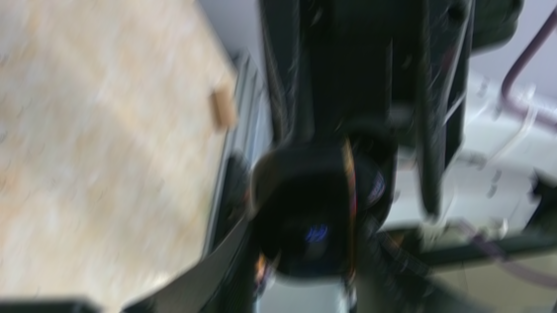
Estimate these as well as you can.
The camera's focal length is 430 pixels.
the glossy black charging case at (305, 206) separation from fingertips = 28 mm
